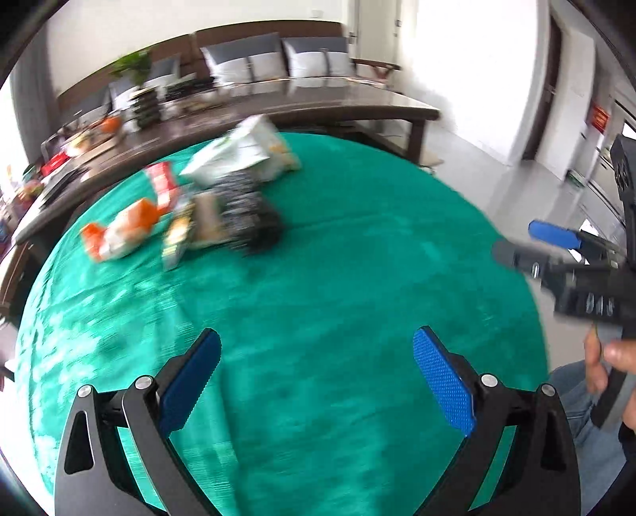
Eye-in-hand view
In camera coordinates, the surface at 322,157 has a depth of 349 mm.
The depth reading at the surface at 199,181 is 273 mm.
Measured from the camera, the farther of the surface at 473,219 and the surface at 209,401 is the surface at 473,219.
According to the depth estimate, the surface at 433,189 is 302 mm from the camera.
